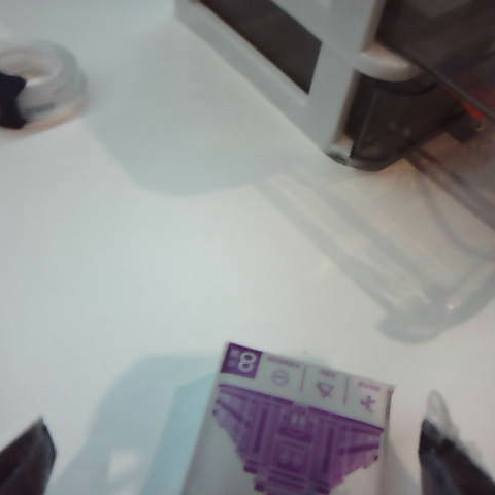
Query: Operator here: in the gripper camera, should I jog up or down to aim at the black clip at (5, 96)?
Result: up
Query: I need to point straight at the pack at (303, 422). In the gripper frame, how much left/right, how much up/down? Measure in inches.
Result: right 0.6 inches, down 1.1 inches
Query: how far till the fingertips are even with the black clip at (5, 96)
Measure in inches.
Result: 6.0 inches
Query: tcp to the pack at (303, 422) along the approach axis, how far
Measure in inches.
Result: 1.0 inches
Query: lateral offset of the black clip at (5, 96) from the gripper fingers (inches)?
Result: left 4.6 inches
